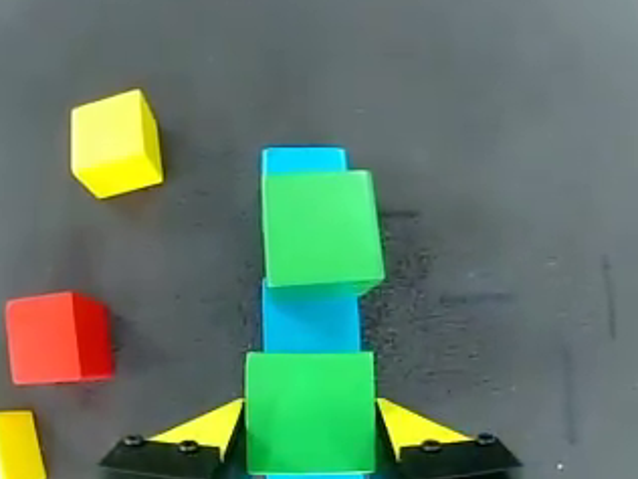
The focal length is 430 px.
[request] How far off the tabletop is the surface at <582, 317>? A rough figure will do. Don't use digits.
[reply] Zero millimetres
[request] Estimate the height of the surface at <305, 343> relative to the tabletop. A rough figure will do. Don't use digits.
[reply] Twenty-seven millimetres
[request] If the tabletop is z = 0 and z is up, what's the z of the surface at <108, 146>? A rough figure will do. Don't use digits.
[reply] Twenty-eight millimetres
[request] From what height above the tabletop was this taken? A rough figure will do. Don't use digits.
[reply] One hundred fifty-nine millimetres
